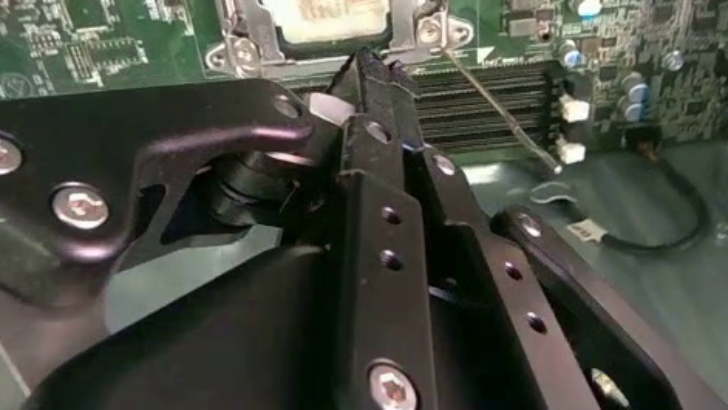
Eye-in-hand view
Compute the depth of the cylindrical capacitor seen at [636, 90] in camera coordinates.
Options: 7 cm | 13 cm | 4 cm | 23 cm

23 cm

